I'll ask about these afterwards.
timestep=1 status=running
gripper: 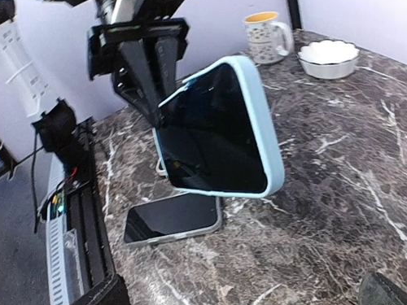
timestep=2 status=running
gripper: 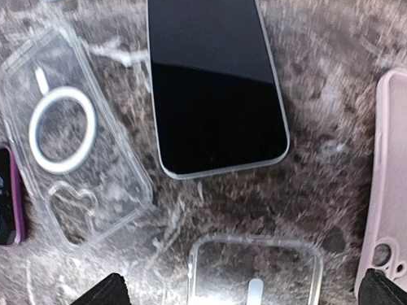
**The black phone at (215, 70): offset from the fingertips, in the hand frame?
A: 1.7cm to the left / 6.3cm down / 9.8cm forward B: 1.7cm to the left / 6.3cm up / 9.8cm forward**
B

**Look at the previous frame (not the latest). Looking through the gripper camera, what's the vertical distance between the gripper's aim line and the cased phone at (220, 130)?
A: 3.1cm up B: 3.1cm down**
A

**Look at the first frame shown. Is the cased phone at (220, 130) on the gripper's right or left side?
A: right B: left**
B

